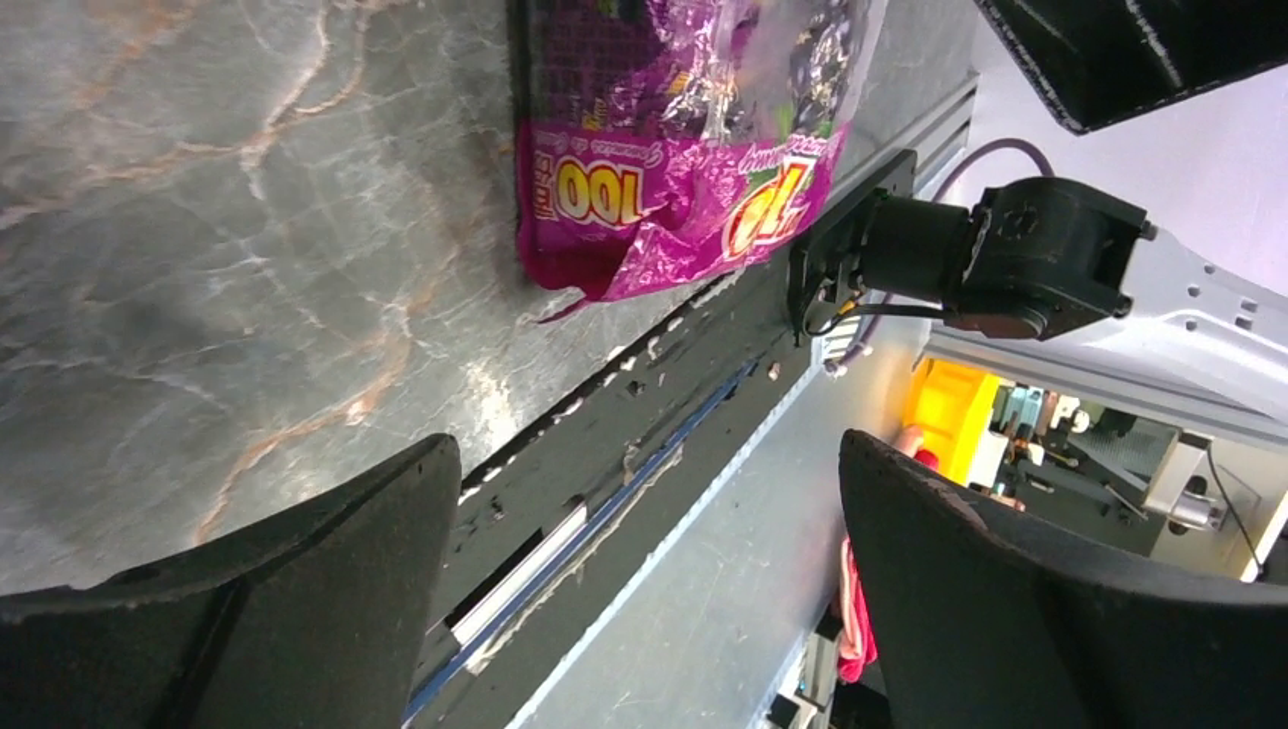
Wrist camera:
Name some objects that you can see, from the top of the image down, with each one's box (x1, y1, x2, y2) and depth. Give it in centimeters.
1. purple plastic snack bag: [518, 0, 886, 301]; 15.8 cm
2. yellow plastic bin: [902, 358, 1001, 486]; 77.8 cm

